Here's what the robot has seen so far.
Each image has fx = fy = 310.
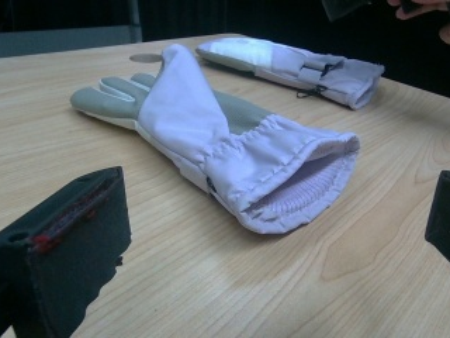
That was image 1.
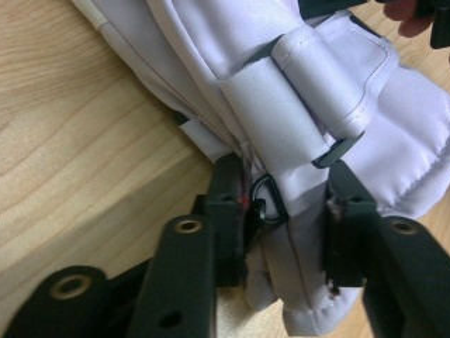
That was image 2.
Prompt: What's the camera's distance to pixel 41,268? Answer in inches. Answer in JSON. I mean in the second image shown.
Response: {"answer_in": 3.5}

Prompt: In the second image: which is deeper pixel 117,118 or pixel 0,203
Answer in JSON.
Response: {"answer": "pixel 117,118"}

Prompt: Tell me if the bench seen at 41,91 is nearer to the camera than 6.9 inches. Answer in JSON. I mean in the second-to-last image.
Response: {"answer": false}

